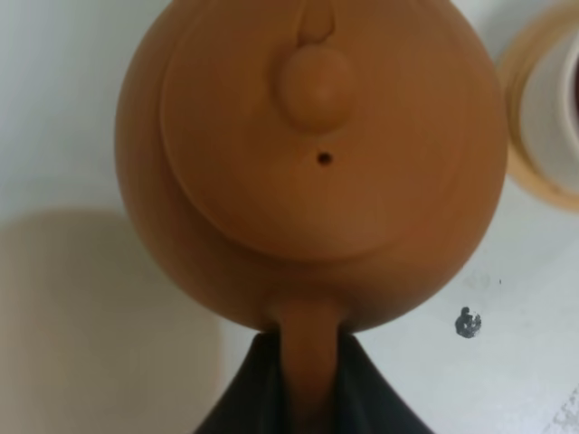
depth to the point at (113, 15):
22 cm
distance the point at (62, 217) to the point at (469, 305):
16 cm
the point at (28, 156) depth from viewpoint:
23 cm
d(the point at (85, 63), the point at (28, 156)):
4 cm
